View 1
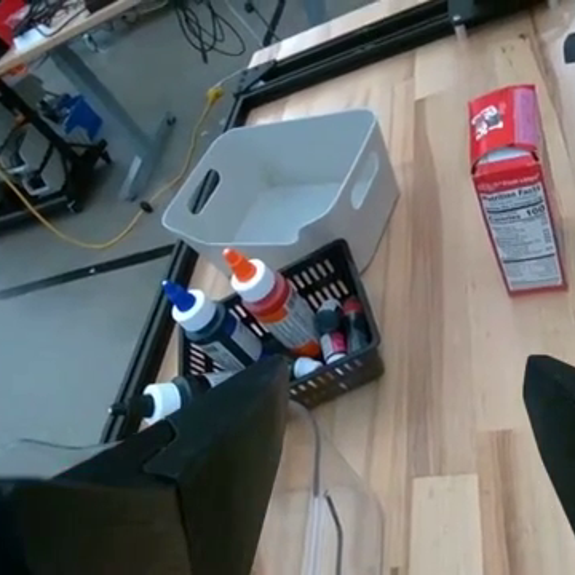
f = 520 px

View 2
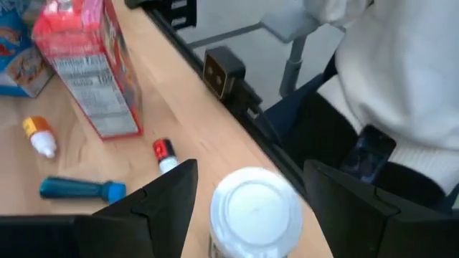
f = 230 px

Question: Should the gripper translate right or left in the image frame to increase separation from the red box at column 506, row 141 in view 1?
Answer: Left.

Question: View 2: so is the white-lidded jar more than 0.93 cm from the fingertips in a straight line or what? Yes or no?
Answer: Yes.

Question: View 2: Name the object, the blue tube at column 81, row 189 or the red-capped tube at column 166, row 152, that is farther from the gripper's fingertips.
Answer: The blue tube.

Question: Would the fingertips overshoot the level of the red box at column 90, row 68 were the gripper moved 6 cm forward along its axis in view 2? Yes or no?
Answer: No.

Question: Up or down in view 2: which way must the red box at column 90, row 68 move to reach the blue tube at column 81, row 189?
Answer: Down.

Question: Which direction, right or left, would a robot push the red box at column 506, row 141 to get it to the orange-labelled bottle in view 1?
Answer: Left.

